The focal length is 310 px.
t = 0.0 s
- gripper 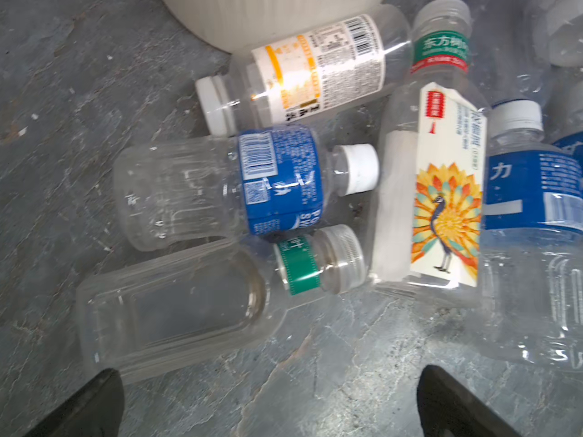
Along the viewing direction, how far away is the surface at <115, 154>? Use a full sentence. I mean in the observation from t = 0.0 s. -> The range from the camera to the surface at <115, 154> is 22.7 centimeters.
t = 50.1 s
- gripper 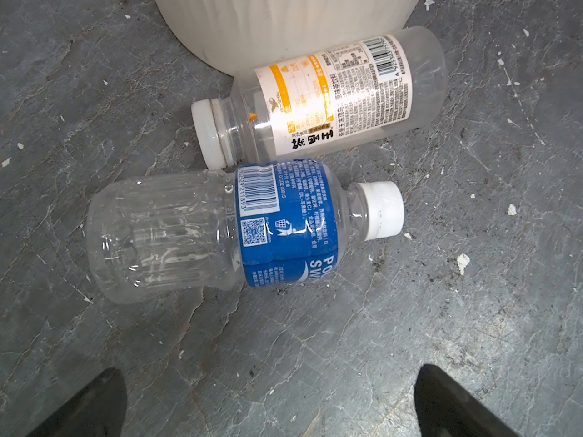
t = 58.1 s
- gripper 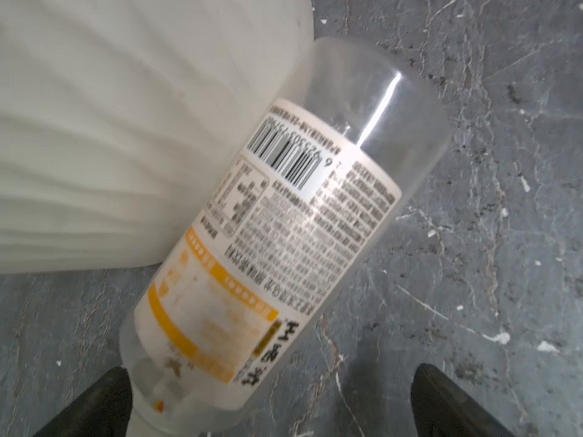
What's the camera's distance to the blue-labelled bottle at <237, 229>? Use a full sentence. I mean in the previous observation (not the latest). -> The scene depth at the blue-labelled bottle at <237, 229> is 14.2 centimeters.
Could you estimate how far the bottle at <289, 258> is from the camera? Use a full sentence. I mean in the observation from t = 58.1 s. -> Along the camera's viewing axis, the bottle at <289, 258> is 8.6 centimeters out.
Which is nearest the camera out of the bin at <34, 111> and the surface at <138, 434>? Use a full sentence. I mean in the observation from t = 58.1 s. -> Looking at the bin at <34, 111> and the surface at <138, 434>, what sits nearer the lens is the bin at <34, 111>.
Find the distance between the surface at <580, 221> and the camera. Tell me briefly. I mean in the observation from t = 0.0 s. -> The surface at <580, 221> is at a depth of 18.9 centimeters.
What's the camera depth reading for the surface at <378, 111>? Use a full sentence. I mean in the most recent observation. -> From the lens, the surface at <378, 111> is about 8.4 centimeters away.
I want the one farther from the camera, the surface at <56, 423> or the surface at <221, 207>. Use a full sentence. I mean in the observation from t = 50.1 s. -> Of the surface at <56, 423> and the surface at <221, 207>, the one with the larger depth is the surface at <221, 207>.
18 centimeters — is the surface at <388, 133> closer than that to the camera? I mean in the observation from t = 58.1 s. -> Yes
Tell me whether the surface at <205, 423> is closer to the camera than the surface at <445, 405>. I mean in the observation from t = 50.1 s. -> No
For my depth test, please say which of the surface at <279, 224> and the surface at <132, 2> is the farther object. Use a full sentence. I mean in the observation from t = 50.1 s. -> Of the surface at <279, 224> and the surface at <132, 2>, the one farther from the camera is the surface at <132, 2>.
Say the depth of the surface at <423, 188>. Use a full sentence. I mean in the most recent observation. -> The camera is separated from the surface at <423, 188> by 12.9 centimeters.
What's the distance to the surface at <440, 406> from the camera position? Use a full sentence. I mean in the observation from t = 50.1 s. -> From the lens, the surface at <440, 406> is about 8.5 centimeters away.
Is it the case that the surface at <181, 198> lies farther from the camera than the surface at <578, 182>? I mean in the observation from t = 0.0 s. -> No
